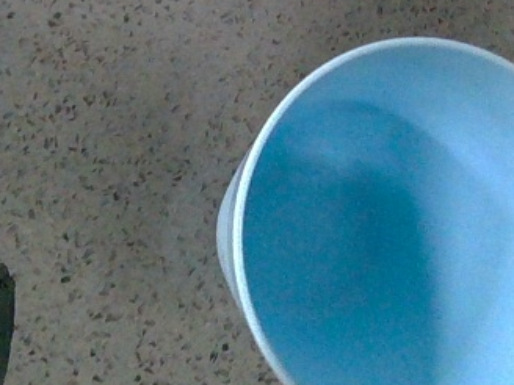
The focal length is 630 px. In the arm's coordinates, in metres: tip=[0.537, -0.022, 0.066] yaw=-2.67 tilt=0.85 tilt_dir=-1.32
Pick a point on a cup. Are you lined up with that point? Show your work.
Cup: pixel (397, 202)
Where the gripper would land if it went straight down: (255, 281)
Error right in the picture ≈ 0.064 m
Error up in the picture ≈ 0.029 m
Picture right, in the arm's axes = (cos(yaw), sin(yaw)) = (cos(-2.67), sin(-2.67)) = (-0.891, -0.454)
Picture up, in the arm's axes = (-sin(yaw), cos(yaw)) = (0.454, -0.891)
Move = error right × picture right + error up × picture up = 0.064 × (-0.891, -0.454) + 0.029 × (0.454, -0.891) = (-0.044, -0.055) m
New position = tip + move = (0.537, -0.022) + (-0.044, -0.055) = (0.493, -0.077) m
Distance to move = √((-0.044)² + (-0.055)²) = 0.070 m
Lined up (within 0.02 m)? 0.070 ≥ 0.02, so no
